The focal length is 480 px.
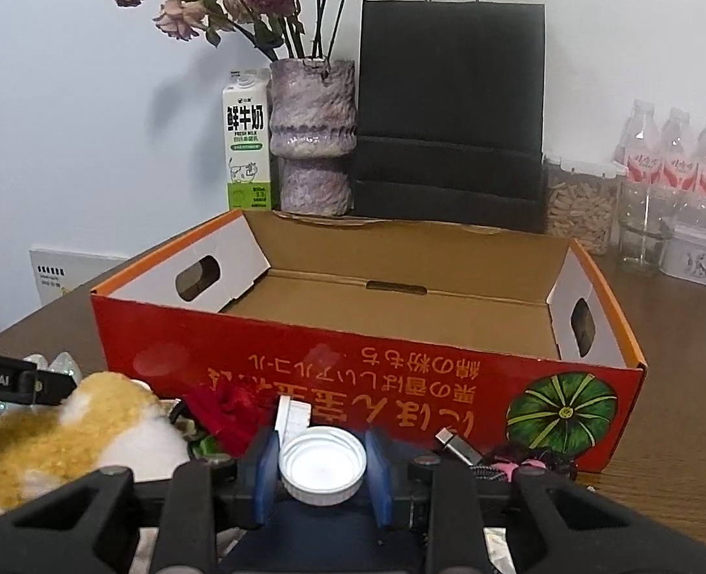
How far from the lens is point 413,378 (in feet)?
0.79

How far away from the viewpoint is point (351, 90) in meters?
0.67

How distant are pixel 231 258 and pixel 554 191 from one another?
0.43 metres

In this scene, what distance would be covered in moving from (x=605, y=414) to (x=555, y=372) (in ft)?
0.14

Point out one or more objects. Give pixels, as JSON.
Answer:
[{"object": "white bottle cap", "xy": [322, 466]}]

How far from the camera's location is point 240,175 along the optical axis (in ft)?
2.46

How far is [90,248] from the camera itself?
1.07 m

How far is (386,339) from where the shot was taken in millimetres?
234

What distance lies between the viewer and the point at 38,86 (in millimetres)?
947

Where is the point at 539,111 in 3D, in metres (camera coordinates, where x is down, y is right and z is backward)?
(-0.227, 0.239, -0.555)

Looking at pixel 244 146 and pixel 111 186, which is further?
pixel 111 186

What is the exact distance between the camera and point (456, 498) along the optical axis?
80 millimetres

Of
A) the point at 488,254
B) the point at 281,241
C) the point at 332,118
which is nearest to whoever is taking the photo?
the point at 488,254

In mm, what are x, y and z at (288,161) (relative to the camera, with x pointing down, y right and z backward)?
(-191, -96, -709)

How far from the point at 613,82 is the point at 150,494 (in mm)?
762

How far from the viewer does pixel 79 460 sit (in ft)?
0.60

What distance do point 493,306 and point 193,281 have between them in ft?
0.89

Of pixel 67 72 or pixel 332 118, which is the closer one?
pixel 332 118
